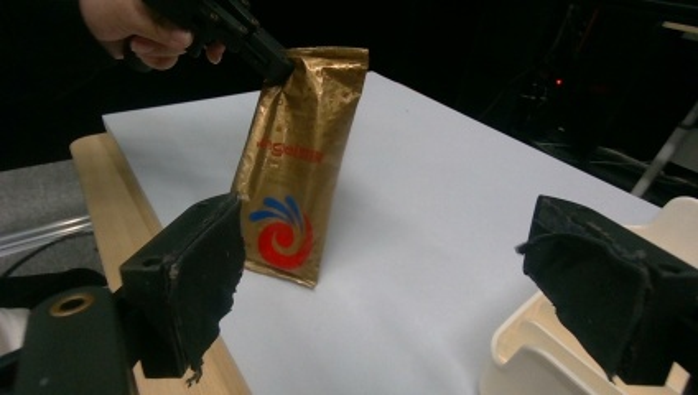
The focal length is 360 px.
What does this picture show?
It shows a gripper's view of a light-coloured table where a gold packet is being held up by a black tool.
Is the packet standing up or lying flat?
It is being held roughly upright, with a slight tilt.
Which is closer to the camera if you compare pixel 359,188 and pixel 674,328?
That's pixel 674,328.
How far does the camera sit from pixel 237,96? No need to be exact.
It's 59 centimeters away.
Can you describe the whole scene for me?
A shiny gold packet with a red and blue swirl printed on it is being held by a black gripping tool over a pale tabletop, with a person's hand visible at the upper left. Two dark gripper jaws frame the view on the left and right, and a cream-coloured plastic container sits at the lower right. The background is mostly dark, with a strip of light wood along the table's left side.
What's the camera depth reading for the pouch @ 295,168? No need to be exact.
The depth is 29 centimeters.
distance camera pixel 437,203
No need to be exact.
I'd say 41 centimeters.
